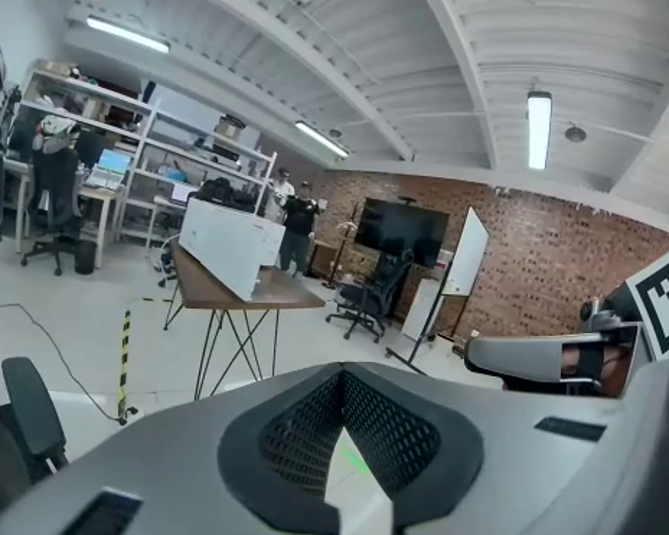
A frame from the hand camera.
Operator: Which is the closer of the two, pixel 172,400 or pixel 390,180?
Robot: Pixel 172,400.
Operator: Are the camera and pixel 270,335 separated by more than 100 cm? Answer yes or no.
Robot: Yes.
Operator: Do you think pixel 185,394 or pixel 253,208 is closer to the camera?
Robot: Pixel 185,394.
